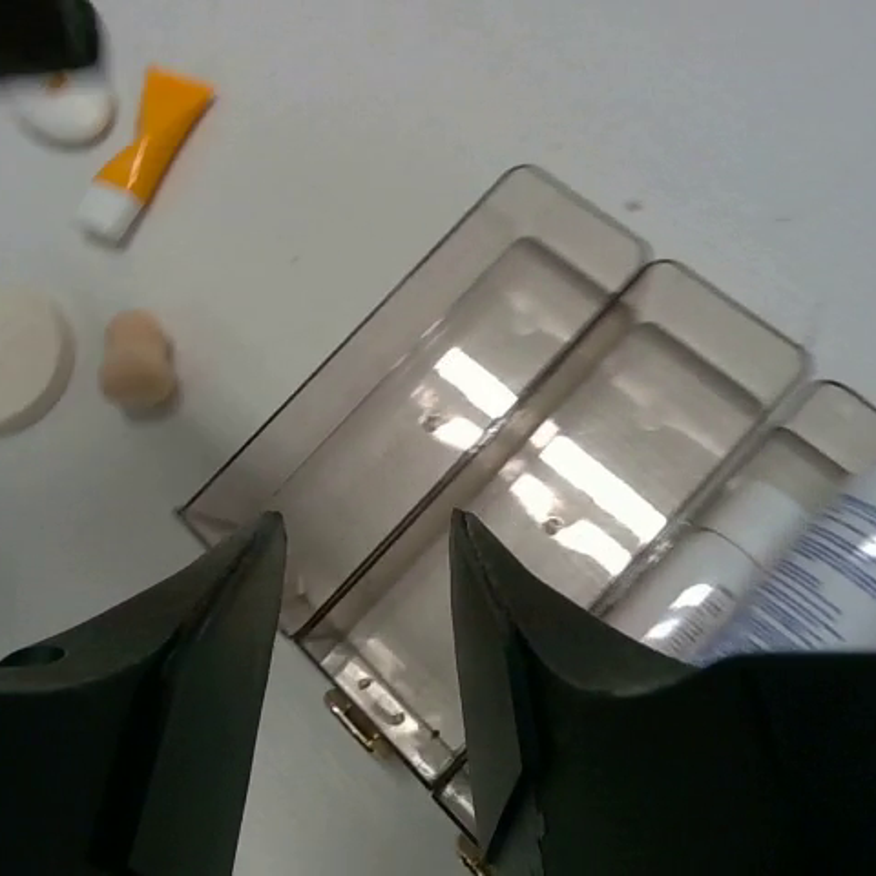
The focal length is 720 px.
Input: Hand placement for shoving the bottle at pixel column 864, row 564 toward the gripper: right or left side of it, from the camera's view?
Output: right
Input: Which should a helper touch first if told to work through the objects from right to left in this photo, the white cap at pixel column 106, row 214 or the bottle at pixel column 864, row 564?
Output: the bottle
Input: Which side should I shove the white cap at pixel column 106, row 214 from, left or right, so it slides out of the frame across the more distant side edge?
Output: left
